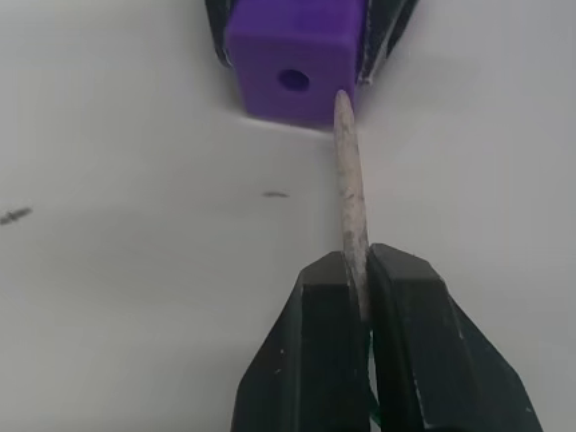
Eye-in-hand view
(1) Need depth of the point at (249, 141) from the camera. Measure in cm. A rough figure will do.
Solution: 14 centimeters
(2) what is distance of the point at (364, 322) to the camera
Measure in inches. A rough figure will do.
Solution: 4 inches
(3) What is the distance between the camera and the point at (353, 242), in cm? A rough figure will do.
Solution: 11 centimeters
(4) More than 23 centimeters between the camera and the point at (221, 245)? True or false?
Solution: false
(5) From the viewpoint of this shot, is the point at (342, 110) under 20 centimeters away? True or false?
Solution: true
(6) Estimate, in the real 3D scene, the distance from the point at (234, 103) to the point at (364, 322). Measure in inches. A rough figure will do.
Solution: 3 inches
